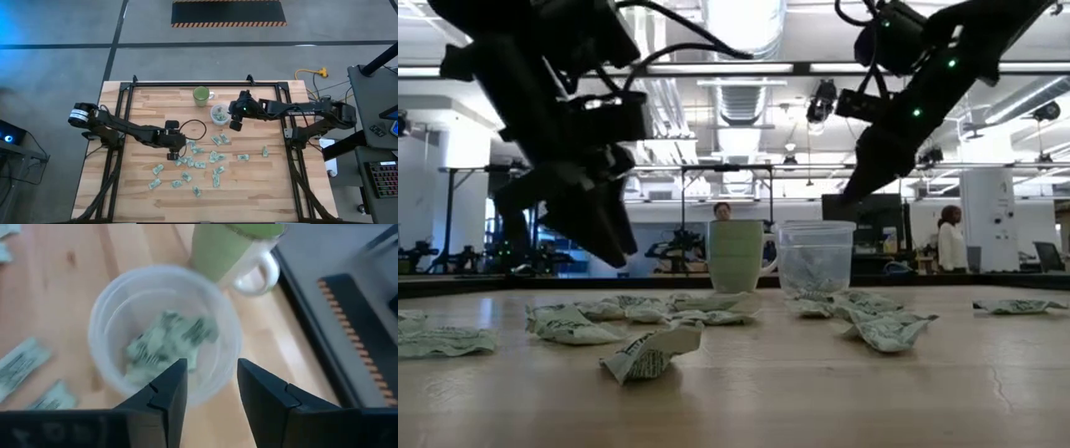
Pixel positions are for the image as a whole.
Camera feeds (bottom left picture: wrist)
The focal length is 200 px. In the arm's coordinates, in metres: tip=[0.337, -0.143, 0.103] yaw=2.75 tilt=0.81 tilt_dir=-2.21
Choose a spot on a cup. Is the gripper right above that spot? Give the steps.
Cup: at (163, 330)
Going straight down, the gripper lands at: (199, 382)
Error right in the picture ≈ -0.025 m
Error up in the picture ≈ 0.053 m
Picture right, in the arm's axes = (cos(yaw), sin(yaw)) = (cos(2.75), sin(2.75)) = (-0.924, 0.382)
Picture up, in the arm's axes = (-sin(yaw), cos(yaw)) = (-0.382, -0.924)
Move = error right · picture right + error up · picture up = -0.025 · (-0.924, 0.382) + 0.053 · (-0.382, -0.924) = (0.003, -0.059) m
New position = tip + move = (0.337, -0.143) + (0.003, -0.059) = (0.340, -0.202) m
Distance to move = √(0.003² + (-0.059)²) = 0.059 m
Lined up (within 0.02 m)? 0.059 ≥ 0.02, so no
